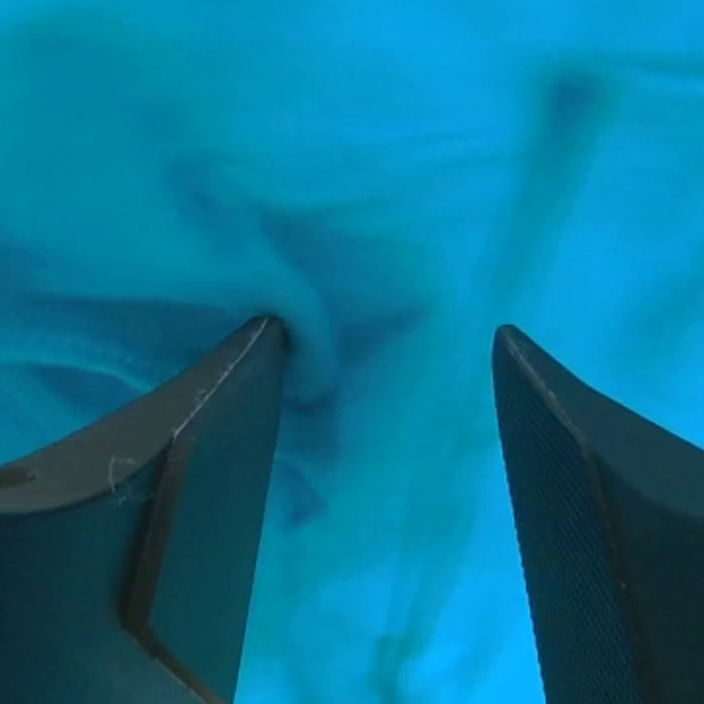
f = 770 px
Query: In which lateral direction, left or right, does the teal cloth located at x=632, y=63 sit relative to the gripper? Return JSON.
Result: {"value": "right"}
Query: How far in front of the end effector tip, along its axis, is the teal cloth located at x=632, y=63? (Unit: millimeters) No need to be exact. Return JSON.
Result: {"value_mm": 54}
